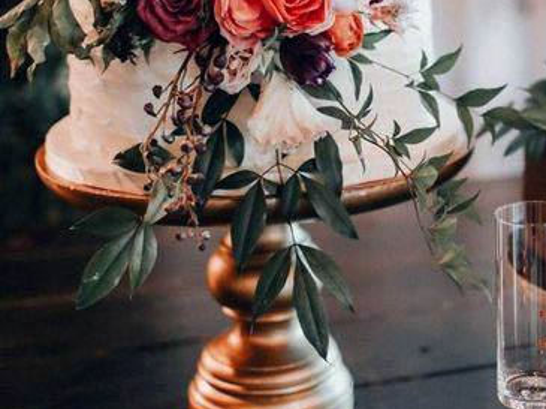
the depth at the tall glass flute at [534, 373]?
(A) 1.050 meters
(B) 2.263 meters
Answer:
(A) 1.050 meters
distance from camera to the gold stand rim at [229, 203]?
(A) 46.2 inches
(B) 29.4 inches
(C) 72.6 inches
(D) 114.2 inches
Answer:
(A) 46.2 inches
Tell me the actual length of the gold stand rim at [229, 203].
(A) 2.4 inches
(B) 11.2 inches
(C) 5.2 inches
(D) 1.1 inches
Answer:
(B) 11.2 inches
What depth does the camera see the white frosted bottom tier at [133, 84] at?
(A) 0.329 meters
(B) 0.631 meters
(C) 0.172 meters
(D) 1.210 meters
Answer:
(D) 1.210 meters
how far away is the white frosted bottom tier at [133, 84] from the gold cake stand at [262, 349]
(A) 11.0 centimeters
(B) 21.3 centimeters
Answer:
(B) 21.3 centimeters
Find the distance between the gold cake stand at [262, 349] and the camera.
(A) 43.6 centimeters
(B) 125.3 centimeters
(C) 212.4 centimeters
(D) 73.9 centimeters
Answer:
(B) 125.3 centimeters
